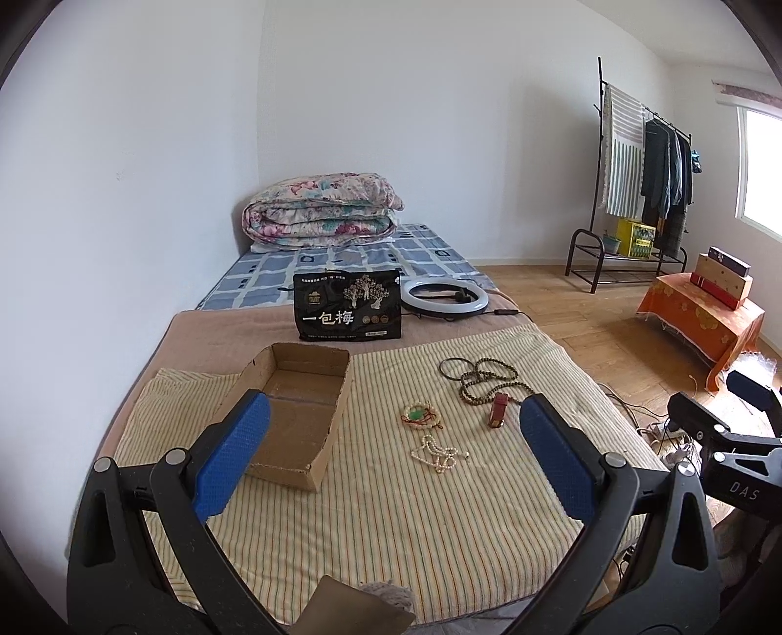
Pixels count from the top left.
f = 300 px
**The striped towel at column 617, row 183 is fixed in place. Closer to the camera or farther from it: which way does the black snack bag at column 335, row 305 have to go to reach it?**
Farther

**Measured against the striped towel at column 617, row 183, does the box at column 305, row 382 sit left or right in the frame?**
Left

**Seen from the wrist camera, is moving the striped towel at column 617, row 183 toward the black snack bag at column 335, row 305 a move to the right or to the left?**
Left

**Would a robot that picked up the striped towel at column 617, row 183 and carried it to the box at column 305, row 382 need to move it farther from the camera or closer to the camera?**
Closer

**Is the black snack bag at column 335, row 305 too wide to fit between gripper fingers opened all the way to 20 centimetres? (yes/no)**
No

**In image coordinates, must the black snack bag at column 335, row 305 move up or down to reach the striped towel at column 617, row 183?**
Up

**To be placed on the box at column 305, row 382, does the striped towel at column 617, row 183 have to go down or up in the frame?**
Down

